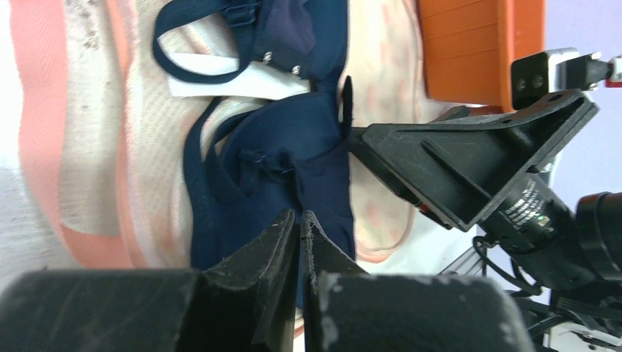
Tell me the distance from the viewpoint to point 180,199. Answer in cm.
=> 16.2
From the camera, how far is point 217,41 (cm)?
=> 16.5
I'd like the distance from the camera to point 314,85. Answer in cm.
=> 21.1
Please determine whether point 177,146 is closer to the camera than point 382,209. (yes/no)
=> Yes
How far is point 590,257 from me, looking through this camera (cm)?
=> 21.0
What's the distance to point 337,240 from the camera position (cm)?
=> 21.9
